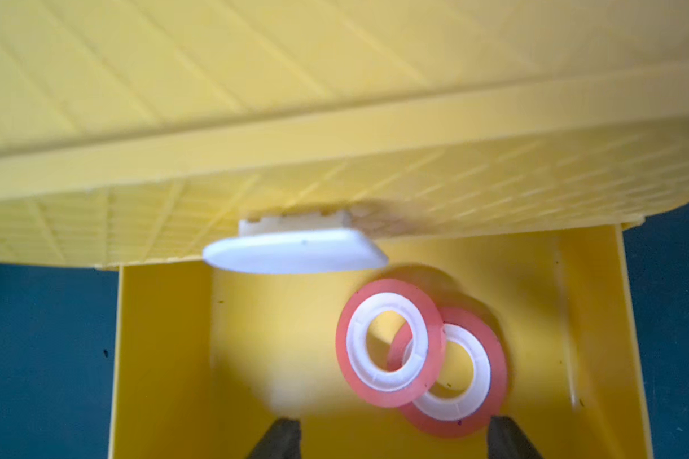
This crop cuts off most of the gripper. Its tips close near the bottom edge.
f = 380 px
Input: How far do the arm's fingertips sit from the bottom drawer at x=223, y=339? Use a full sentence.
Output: The distance separating the bottom drawer at x=223, y=339 from the fingertips is 13.1 cm.
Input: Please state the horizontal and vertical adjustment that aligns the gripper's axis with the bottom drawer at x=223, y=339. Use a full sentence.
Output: The sideways and vertical offset from the gripper's axis to the bottom drawer at x=223, y=339 is 8.5 cm to the left and 4.6 cm down.
